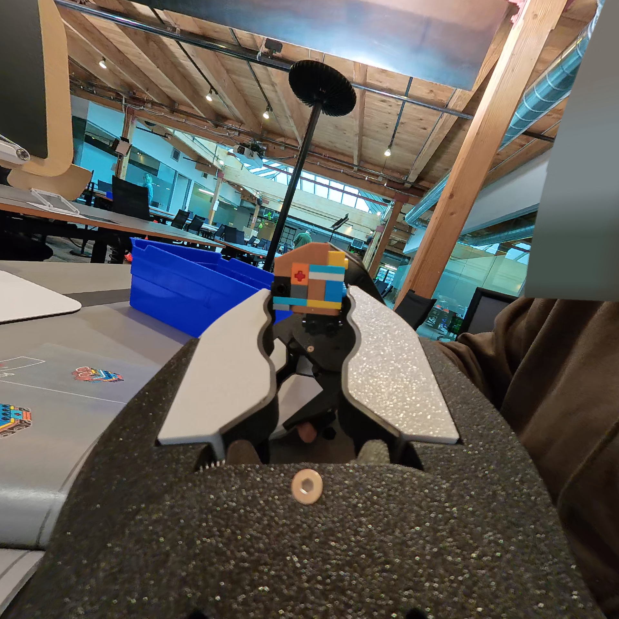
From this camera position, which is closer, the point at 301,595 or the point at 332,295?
the point at 301,595

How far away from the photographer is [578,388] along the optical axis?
0.26m

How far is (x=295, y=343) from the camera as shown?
0.760 feet

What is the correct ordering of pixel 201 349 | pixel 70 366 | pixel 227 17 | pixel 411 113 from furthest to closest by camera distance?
1. pixel 411 113
2. pixel 227 17
3. pixel 70 366
4. pixel 201 349

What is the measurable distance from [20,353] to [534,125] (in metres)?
4.56

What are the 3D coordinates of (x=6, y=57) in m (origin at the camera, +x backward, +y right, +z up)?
(-0.295, -0.344, 0.286)

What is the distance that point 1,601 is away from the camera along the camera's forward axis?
0.09 meters

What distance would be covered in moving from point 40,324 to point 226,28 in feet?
16.13

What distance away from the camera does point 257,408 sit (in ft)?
0.23

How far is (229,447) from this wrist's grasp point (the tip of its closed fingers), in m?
0.09

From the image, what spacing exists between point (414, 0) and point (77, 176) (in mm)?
2402

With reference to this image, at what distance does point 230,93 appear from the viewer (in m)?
4.64

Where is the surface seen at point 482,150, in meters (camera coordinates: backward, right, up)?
(-1.586, 1.058, 0.972)

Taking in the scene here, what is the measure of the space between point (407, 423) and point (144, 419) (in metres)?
0.07

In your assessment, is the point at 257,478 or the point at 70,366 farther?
the point at 70,366

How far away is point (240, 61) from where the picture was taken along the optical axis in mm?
3977

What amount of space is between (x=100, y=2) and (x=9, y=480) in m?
6.09

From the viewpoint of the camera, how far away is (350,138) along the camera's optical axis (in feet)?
16.31

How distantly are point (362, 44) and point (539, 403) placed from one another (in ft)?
7.98

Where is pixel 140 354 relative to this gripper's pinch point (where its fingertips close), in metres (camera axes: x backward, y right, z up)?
(-0.144, -0.188, -0.059)

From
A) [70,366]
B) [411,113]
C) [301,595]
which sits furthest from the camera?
[411,113]

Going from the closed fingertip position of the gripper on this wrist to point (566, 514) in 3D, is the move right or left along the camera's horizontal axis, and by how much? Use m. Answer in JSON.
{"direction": "right", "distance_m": 0.229}

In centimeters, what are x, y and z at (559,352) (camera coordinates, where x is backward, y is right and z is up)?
(-29.0, 27.9, -4.8)

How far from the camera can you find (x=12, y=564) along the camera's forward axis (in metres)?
0.10

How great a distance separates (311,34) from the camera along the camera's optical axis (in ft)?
5.95

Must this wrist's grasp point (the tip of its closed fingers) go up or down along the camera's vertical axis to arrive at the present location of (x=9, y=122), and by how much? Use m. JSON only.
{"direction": "up", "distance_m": 0.210}
